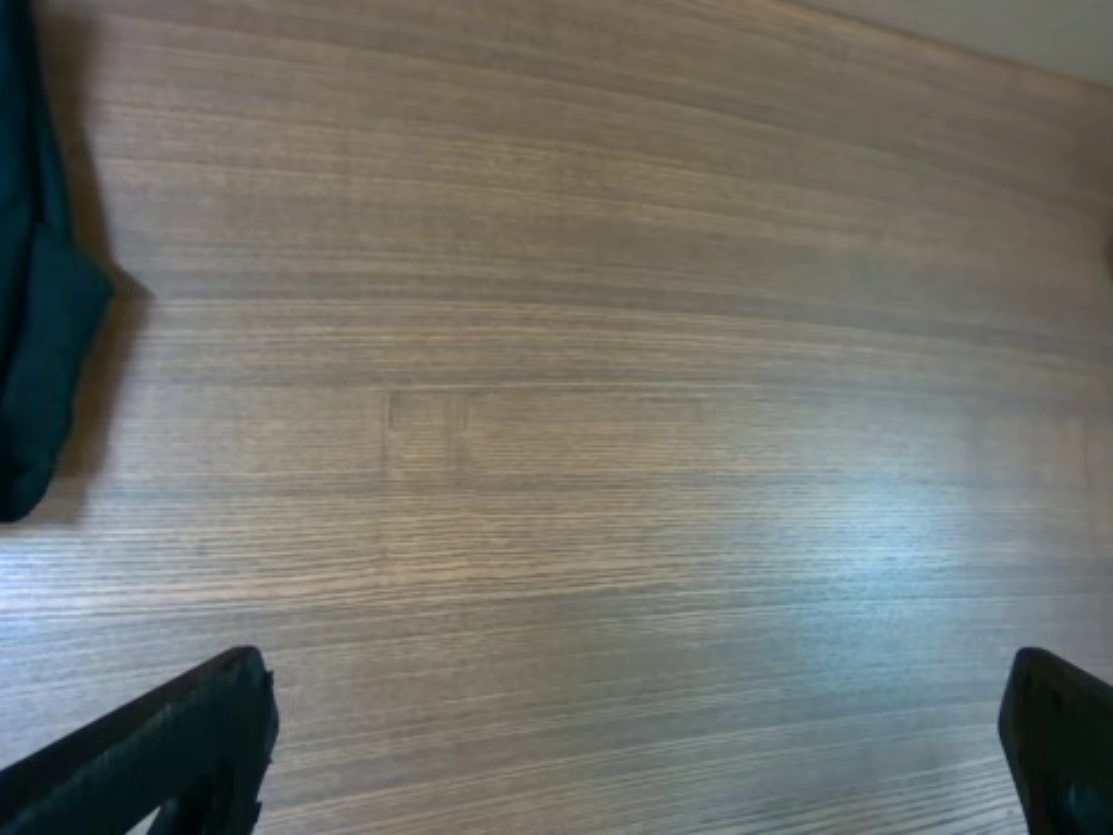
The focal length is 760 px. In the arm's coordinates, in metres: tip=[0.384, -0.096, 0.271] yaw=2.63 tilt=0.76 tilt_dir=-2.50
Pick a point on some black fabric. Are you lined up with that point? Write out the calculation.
Black fabric: pixel (5, 293)
Going straight down, the gripper lands at: (421, 612)
Error right in the picture ~ -0.167 m
Error up in the picture ~ 0.120 m
Picture right, in the arm's axes = (cos(yaw), sin(yaw)) = (cos(2.63), sin(2.63)) = (-0.872, 0.490)
Picture up, in the arm's axes = (-sin(yaw), cos(yaw)) = (-0.490, -0.872)
Move = error right * picture right + error up * picture up = -0.167 * (-0.872, 0.490) + 0.120 * (-0.490, -0.872) = (0.087, -0.186) m
Goal = tip + move = (0.384, -0.096) + (0.087, -0.186) = (0.471, -0.282) m
Distance to move = sqrt(0.087**2 + (-0.186)**2) = 0.205 m
Lined up (within 0.02 m)? 0.205 >= 0.02, so no
